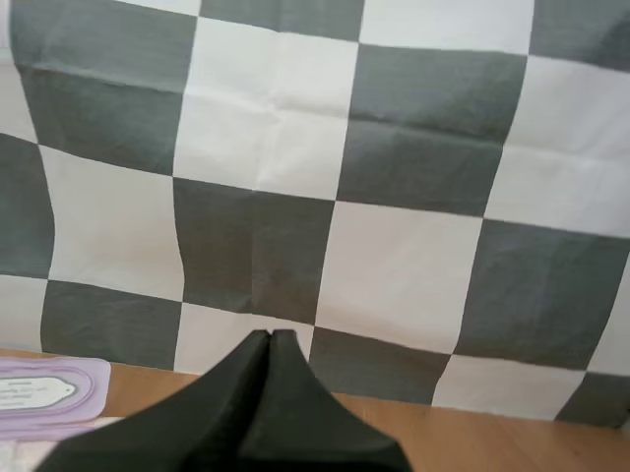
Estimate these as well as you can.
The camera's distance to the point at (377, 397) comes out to 18.1 inches.
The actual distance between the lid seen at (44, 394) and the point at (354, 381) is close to 12.1 inches.
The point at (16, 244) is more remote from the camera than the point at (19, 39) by 3.1 inches.
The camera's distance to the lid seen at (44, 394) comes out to 10.9 inches.
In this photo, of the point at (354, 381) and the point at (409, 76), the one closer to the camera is the point at (409, 76).
